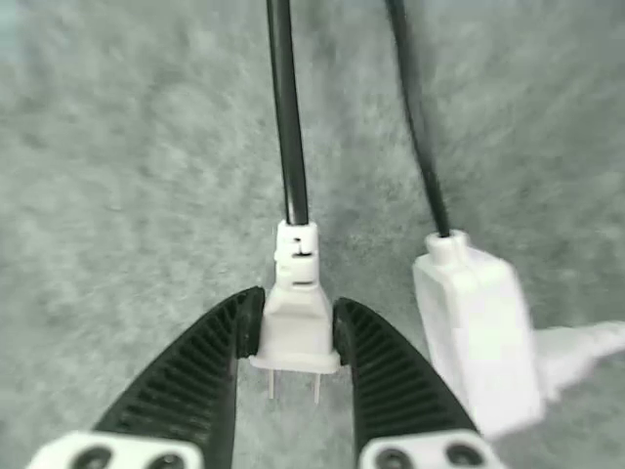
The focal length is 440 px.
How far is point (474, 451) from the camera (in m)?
0.07
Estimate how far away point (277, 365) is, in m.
0.12
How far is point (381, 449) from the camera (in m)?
0.07
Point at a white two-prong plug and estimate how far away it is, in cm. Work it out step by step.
Location: (296, 329)
Opposite edges: (293, 370), (306, 225)
Size in pixels = √((306 - 293)² + (370 - 225)²) = 146 px
True size ≈ 4.0 cm
Depth = focal length · true size / size in pixels = 440 · 4.0 / 146 = 12.1 cm
